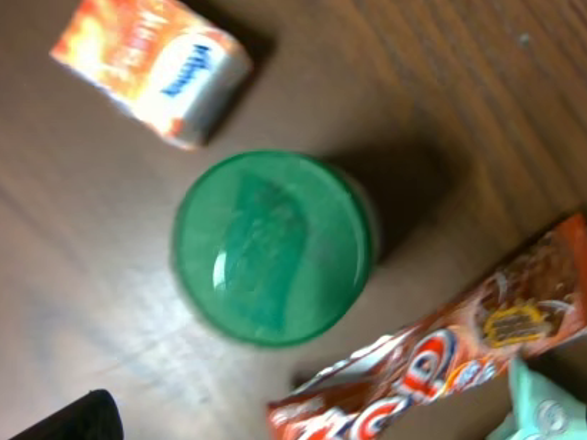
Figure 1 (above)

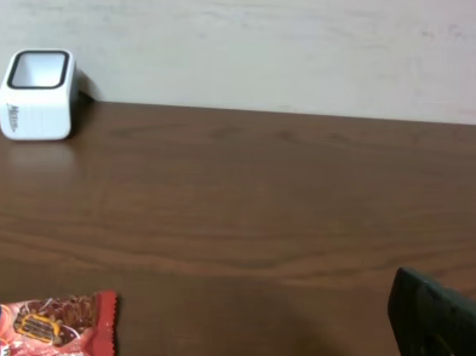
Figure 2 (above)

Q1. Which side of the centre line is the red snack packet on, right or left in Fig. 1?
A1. right

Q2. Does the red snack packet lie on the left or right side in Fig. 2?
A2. left

